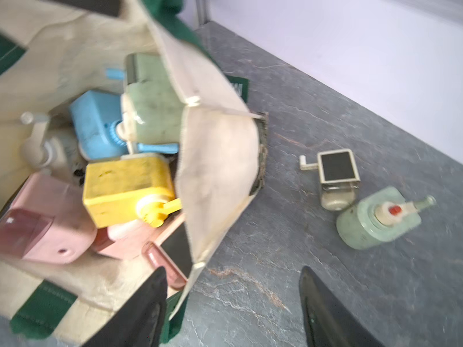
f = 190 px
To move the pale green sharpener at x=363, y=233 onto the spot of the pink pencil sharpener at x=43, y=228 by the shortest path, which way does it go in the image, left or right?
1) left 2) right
1
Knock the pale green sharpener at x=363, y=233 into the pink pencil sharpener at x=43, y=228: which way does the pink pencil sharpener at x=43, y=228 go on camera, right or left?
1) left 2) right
1
